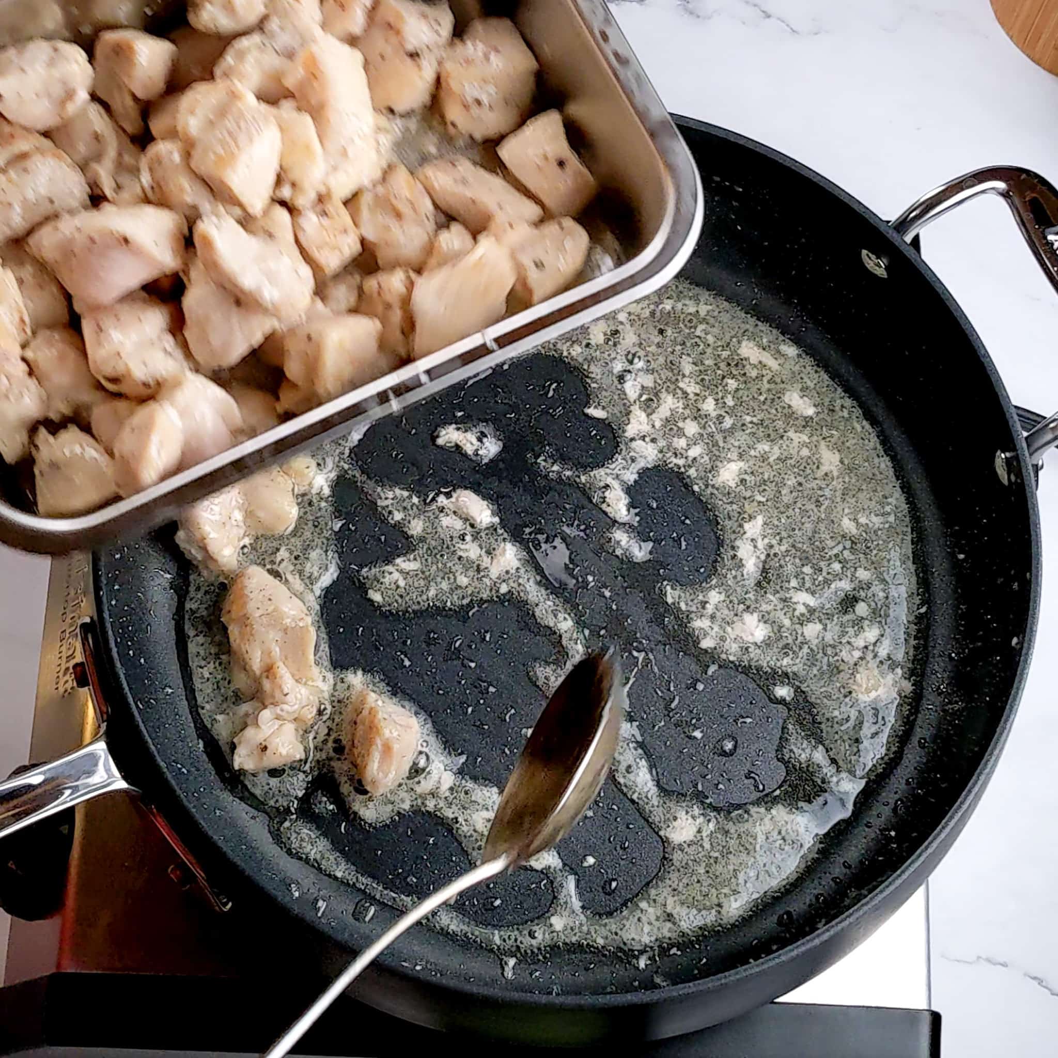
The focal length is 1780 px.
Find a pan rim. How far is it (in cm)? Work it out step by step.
Pixel: (879, 895)
Edges: (517, 1003), (1006, 393)
Size in the image = √((1006 − 517)² + (1003 − 393)²) = 782 px
Physical size ≈ 22.9 cm
Distance = focal length × physical size ÷ size in the image = 1780 × 22.9 ÷ 782 = 52.1 cm
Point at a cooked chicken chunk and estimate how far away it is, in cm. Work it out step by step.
Pixel: (338, 111)
Edges: (319, 39), (359, 189)
Size in the image = √((359 − 319)² + (189 − 39)²) = 155 px
Physical size ≈ 4.4 cm
Distance = focal length × physical size ÷ size in the image = 1780 × 4.4 ÷ 155 = 50.5 cm
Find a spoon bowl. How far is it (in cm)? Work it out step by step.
Pixel: (560, 762)
Edges: (511, 866), (615, 654)
Size in the image = √((615 − 511)² + (866 − 654)²) = 236 px
Physical size ≈ 6.6 cm
Distance = focal length × physical size ÷ size in the image = 1780 × 6.6 ÷ 236 = 49.8 cm
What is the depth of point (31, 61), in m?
0.490
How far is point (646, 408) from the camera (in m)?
0.624
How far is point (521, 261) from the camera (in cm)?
49.6
